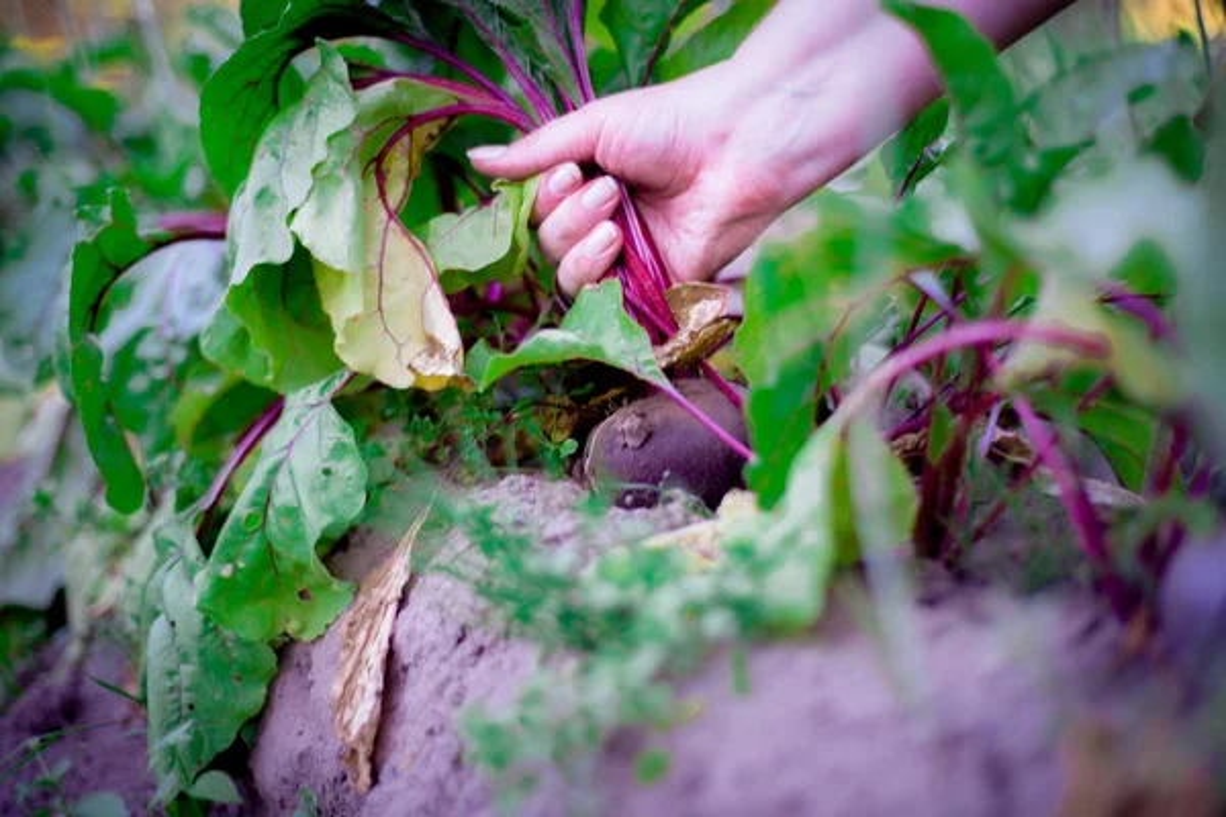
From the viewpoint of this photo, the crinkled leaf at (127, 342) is 638 millimetres away.
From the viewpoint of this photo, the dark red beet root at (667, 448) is 463 millimetres away.
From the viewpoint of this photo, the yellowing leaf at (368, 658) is 447 millimetres away.
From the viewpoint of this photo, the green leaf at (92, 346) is 587 millimetres away.
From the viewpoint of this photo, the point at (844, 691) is 315 millimetres away.
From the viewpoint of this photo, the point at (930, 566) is 356 millimetres away.
